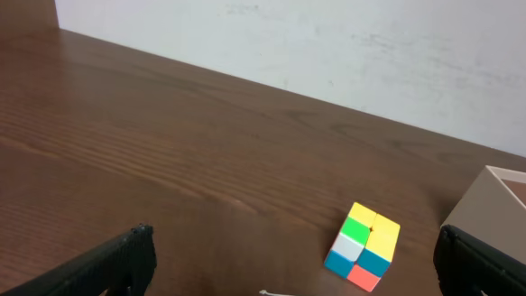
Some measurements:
how far left or right do the fingers have to go to be in line with the cube @ (359, 257)
Reply in plain English. Answer: Around 2.4 inches to the right.
How far must you still advance to be level with the cube @ (359, 257)? Reply in plain English. Answer: The cube @ (359, 257) is 4.6 inches ahead.
How much do I need to move up or down, in my own frame, to center the gripper on the cube @ (359, 257)? Reply in plain English. Answer: 5.4 inches down in the tool frame.
